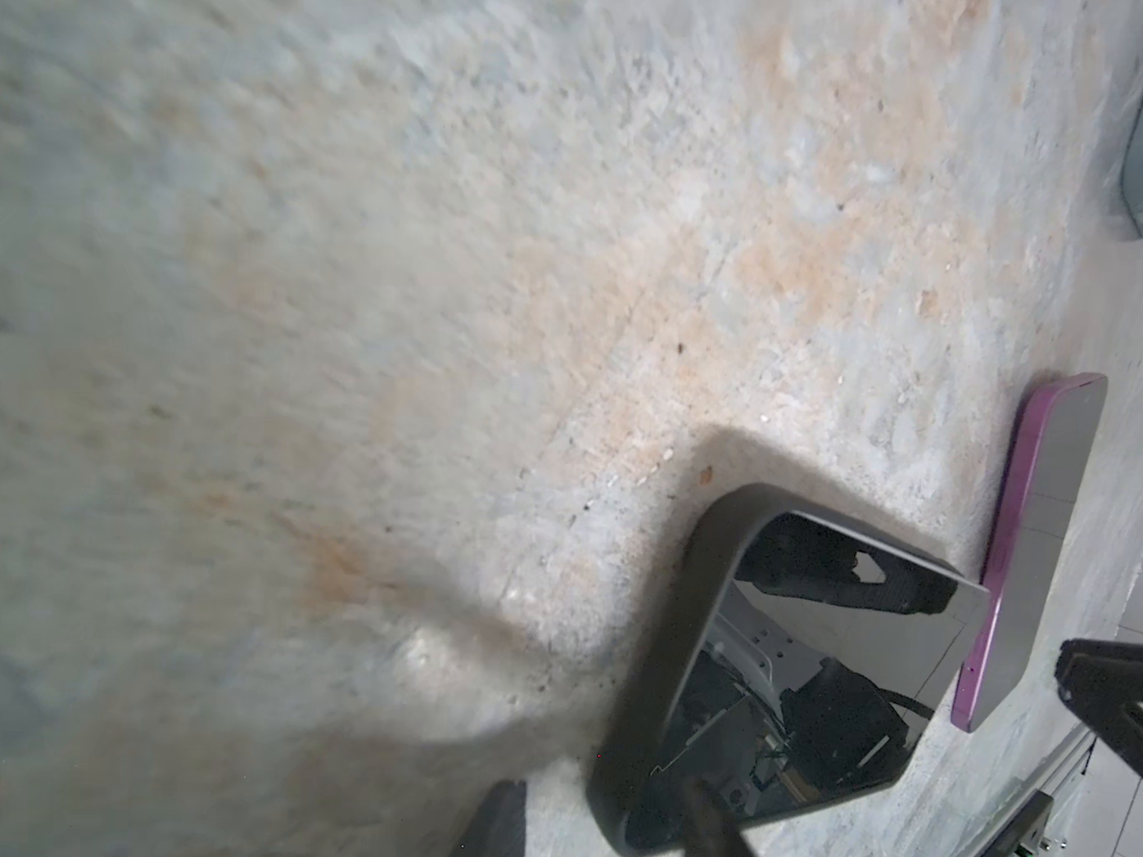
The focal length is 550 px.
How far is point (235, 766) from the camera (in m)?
0.067
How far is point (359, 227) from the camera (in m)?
0.062
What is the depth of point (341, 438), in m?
0.066
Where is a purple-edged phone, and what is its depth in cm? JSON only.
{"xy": [1059, 423], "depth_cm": 20.9}
